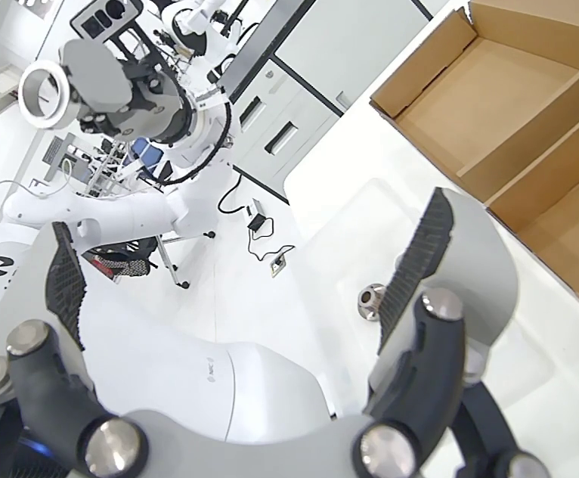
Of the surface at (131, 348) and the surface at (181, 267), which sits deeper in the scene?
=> The surface at (181, 267)
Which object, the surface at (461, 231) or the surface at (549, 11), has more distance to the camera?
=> The surface at (549, 11)
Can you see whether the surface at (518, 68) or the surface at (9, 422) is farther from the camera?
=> The surface at (518, 68)
